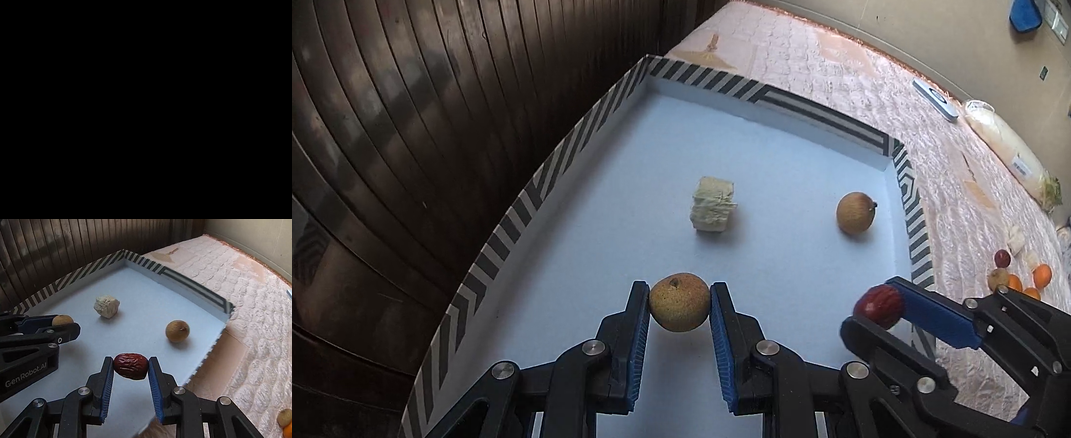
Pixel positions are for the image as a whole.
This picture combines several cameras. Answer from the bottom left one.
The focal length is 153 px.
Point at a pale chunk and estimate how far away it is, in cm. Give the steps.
Position in the image: (106, 306)
Edges: (95, 302), (118, 310)
Span in the image = sqrt((118 - 95)^2 + (310 - 302)^2) = 24 px
Actual span: about 3.2 cm
Depth = focal length * actual span / span in the image = 153 * 3.2 / 24 = 20.4 cm
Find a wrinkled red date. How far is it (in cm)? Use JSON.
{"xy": [131, 366], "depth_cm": 10.9}
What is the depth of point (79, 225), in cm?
29.5
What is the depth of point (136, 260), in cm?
25.8
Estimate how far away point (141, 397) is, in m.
0.137
